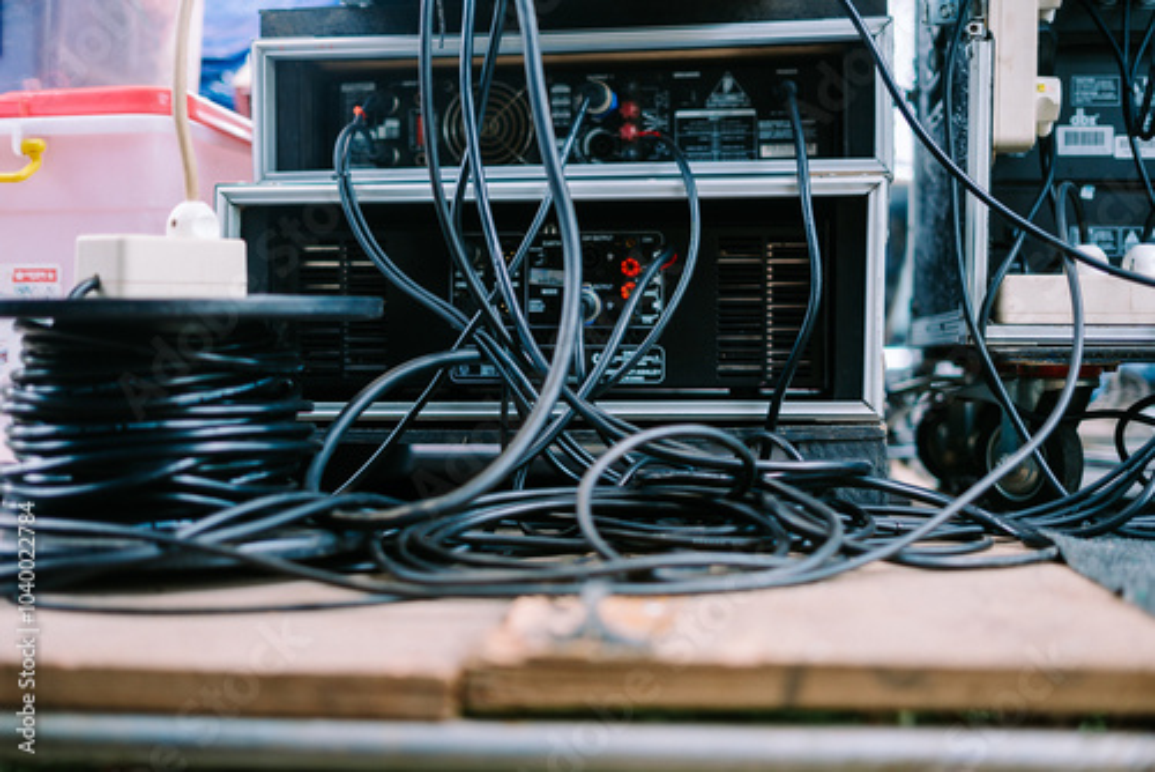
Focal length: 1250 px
### Tell me which of the surface at (24,128) and the white power strip at (167,260) is more distant from the lens.
A. the surface at (24,128) B. the white power strip at (167,260)
A. the surface at (24,128)

### How much distance lies between the ventilation vent at (761,308) and the white power strip at (167,260), point to point?
A. 64.1 centimeters B. 44.0 centimeters C. 93.4 centimeters
B. 44.0 centimeters

### For this image, is the black audio amplifier at (613,262) less than 50 centimeters away from the camera?
A. No B. Yes
A. No

